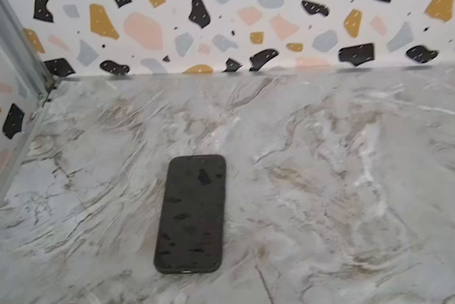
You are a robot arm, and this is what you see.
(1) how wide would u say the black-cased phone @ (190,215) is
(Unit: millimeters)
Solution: 75
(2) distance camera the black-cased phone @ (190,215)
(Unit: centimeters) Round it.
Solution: 42
